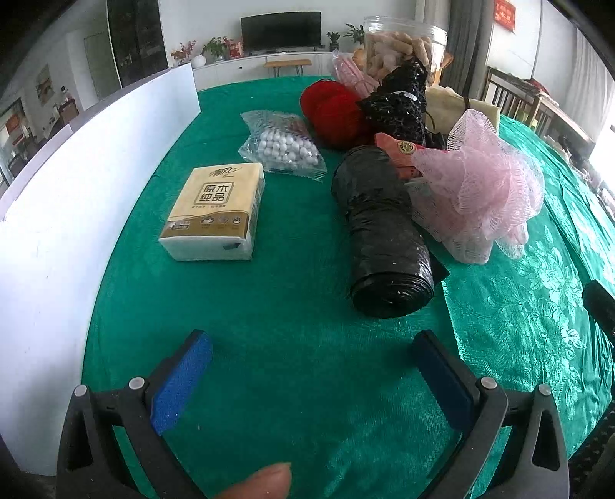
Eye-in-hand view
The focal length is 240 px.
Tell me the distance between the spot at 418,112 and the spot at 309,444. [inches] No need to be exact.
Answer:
11 in
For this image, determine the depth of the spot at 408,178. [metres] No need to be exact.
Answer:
0.18 m
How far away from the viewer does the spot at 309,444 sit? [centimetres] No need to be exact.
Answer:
10 cm
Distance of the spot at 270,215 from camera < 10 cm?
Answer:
No
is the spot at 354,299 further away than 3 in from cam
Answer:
Yes
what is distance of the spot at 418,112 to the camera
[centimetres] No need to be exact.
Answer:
19 cm
